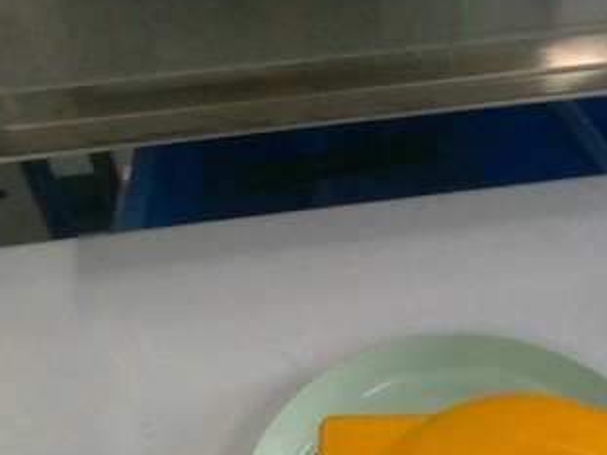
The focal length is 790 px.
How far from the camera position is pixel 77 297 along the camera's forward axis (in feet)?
1.384

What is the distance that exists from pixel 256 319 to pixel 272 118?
0.097 m

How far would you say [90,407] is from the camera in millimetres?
365

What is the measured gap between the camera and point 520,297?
15.61 inches

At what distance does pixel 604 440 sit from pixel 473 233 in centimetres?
37.5

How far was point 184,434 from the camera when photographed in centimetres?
34.9

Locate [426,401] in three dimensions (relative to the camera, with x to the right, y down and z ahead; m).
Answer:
(0.056, 0.078, 0.347)

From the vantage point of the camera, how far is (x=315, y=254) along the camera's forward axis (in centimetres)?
43.0

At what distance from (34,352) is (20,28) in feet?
0.493

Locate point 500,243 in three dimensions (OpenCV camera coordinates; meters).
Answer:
(0.108, 0.009, 0.428)

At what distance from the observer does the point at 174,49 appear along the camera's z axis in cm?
34.8

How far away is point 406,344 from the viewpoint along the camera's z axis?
34.6 centimetres

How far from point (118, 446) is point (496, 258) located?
213 millimetres

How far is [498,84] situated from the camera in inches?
15.33

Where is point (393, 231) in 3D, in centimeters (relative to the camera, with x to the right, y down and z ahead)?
(5.1, 0.3, 44.1)

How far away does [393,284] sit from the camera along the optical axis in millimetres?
409

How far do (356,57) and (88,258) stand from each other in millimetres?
180

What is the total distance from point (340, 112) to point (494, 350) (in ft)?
0.442
